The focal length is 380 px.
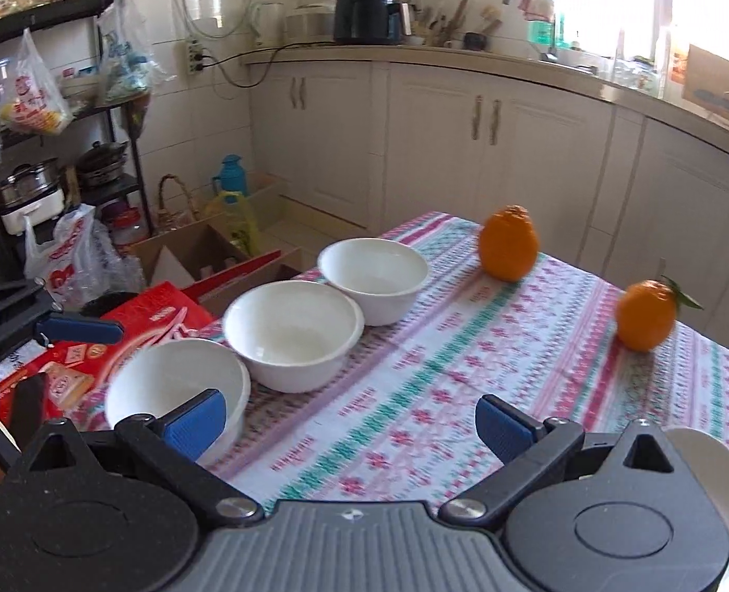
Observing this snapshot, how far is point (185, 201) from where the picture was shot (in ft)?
5.189

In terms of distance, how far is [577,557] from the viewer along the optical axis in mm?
40

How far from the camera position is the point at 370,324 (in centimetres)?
37.6

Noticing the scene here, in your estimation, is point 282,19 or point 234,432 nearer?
point 234,432

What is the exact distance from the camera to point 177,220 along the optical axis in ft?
4.127

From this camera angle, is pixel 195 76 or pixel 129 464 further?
pixel 195 76

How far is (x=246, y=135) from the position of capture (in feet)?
5.830

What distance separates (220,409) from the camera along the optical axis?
0.396 feet

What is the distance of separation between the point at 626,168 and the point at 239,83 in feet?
5.427

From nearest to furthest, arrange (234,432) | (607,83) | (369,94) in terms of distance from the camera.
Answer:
(234,432), (607,83), (369,94)

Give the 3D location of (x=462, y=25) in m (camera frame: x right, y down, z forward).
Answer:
(0.424, -1.147, 1.322)

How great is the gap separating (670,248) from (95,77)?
1.829 meters

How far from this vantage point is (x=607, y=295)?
0.459 m

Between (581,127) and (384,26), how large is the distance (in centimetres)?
78.7

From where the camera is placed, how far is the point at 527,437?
3.82 inches

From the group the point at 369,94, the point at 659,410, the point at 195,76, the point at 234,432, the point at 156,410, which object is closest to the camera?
the point at 234,432

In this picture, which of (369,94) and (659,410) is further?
(369,94)

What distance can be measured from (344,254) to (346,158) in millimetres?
1181

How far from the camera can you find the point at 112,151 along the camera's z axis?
116.6 cm

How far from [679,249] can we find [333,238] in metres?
1.363

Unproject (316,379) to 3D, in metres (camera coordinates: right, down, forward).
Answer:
(-0.037, 0.065, 0.295)

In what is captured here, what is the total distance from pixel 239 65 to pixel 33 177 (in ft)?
3.612

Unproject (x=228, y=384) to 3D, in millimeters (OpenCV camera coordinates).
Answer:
(-102, 66, 275)
